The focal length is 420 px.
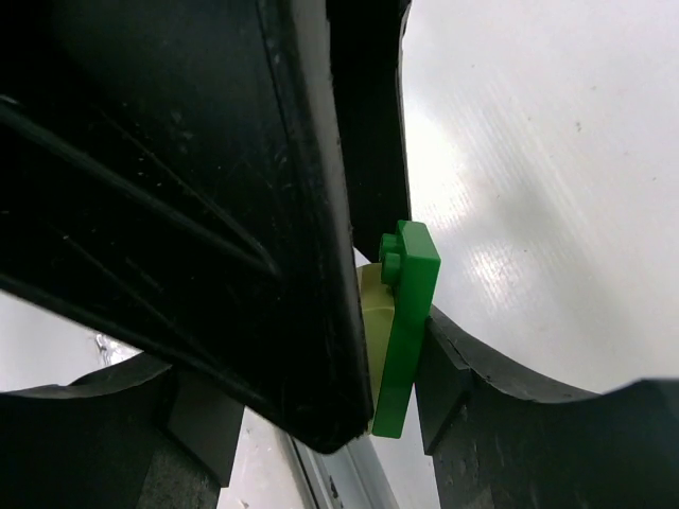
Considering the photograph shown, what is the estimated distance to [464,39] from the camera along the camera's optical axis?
339 mm

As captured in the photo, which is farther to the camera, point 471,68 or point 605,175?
point 471,68

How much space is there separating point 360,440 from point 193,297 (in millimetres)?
280

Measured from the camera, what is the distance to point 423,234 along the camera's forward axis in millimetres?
123

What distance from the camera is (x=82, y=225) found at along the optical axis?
61 millimetres

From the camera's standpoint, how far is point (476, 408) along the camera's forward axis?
0.068 meters

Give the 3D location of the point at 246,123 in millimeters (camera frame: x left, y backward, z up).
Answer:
(13, -52, 16)

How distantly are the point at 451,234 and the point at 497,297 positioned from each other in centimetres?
5.6

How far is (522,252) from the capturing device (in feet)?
0.969

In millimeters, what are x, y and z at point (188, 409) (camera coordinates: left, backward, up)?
(33, -85, -33)

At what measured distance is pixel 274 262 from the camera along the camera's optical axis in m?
0.059

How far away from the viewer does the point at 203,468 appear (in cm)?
9.4

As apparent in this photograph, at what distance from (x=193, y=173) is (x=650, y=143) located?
1.077ft

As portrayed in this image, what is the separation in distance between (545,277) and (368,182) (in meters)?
0.200

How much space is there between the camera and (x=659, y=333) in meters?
0.262

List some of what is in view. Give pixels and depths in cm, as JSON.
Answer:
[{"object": "green brick", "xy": [406, 329], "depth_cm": 11.6}]

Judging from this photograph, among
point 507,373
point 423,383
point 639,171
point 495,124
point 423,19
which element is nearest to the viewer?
point 507,373

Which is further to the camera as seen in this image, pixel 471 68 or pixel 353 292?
pixel 471 68
